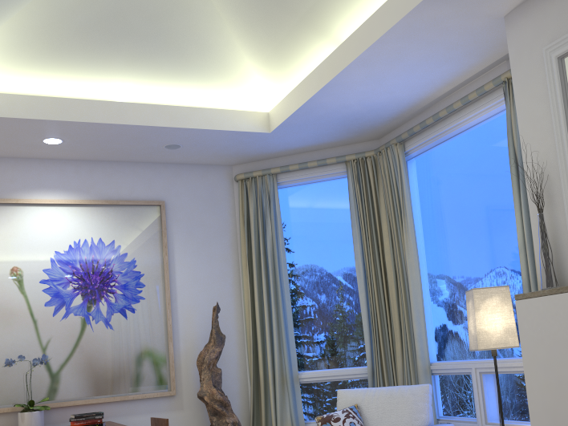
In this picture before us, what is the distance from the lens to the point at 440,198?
15.7 ft

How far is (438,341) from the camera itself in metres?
4.76

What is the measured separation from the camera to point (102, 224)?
207 inches

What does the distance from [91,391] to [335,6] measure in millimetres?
3062

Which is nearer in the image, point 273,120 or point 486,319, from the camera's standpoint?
point 486,319

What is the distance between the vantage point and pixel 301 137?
519 centimetres

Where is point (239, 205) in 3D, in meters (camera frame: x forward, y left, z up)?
(5.64, 0.35, 0.05)

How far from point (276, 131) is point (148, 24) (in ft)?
3.69

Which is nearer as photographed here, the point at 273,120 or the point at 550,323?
the point at 550,323

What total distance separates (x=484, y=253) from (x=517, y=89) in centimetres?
125

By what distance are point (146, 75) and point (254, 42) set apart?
2.42 feet

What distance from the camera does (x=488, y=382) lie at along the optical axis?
4.19 metres

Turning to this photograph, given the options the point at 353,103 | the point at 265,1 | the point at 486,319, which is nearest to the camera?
the point at 486,319

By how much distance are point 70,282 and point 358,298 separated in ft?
6.88

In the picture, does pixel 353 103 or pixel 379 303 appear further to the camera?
pixel 379 303

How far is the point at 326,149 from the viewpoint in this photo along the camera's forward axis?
18.1 ft

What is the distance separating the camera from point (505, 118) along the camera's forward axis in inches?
165

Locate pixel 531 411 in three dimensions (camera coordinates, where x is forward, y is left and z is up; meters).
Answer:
(3.15, -1.13, -0.90)

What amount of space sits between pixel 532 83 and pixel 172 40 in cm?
229

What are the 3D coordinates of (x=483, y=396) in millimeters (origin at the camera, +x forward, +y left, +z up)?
(4229, -1213, -1117)

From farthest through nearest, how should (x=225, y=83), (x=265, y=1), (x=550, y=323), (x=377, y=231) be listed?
(x=377, y=231), (x=225, y=83), (x=265, y=1), (x=550, y=323)

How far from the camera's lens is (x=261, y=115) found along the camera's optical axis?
198 inches

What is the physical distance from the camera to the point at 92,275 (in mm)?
5155
